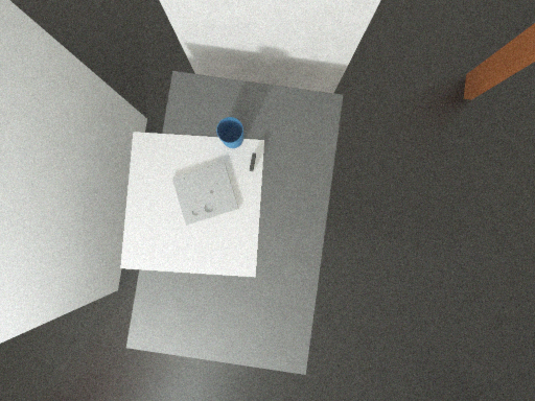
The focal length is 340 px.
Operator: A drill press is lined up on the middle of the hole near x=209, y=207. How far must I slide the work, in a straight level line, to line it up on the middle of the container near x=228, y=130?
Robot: 23.6 cm
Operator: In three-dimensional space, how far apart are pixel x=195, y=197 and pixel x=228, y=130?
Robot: 24.1 cm
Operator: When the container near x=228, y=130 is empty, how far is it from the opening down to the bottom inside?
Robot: 9.1 cm
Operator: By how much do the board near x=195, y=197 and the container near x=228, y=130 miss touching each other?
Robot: 4.9 cm
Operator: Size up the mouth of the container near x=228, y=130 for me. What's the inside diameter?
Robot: 7.4 cm
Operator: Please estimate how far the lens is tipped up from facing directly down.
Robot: 4°
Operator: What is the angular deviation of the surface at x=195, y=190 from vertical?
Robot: 90°
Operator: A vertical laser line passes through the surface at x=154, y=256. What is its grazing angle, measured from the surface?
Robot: 90°
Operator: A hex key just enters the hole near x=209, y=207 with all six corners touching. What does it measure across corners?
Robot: 3.0 cm
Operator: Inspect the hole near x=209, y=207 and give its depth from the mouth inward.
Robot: 0.6 cm
